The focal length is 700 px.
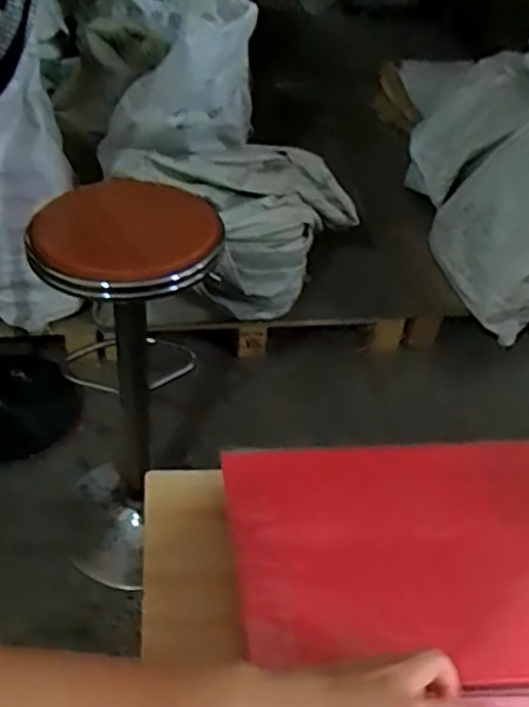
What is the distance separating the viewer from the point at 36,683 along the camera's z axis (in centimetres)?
37.2

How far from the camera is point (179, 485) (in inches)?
24.72

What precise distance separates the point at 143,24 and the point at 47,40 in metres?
0.471

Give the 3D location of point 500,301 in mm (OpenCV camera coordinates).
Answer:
(622, -127, 2024)

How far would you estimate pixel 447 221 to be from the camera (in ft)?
7.243

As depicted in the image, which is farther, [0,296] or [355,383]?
[355,383]

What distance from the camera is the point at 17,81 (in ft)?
5.275

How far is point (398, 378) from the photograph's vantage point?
2.100 metres

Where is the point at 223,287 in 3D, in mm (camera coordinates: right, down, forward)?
(-116, -163, 1824)

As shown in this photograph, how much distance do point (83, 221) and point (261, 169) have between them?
0.965 meters

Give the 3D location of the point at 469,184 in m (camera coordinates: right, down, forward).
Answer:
(0.578, -0.477, 2.209)

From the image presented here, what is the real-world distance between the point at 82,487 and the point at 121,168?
0.793m

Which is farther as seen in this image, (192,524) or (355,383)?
(355,383)

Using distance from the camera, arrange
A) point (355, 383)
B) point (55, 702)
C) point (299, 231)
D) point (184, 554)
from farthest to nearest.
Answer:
point (355, 383), point (299, 231), point (184, 554), point (55, 702)

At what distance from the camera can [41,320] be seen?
1868 millimetres

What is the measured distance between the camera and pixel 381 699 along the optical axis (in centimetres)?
38.4

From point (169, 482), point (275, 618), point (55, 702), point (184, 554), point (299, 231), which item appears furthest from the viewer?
point (299, 231)

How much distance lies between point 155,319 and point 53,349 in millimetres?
321

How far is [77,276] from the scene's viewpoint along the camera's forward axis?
101.2 centimetres

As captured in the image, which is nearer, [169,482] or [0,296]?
[169,482]

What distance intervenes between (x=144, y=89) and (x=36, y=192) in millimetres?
387

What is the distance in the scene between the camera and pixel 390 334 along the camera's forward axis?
2099 mm

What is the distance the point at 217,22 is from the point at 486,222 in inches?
36.17
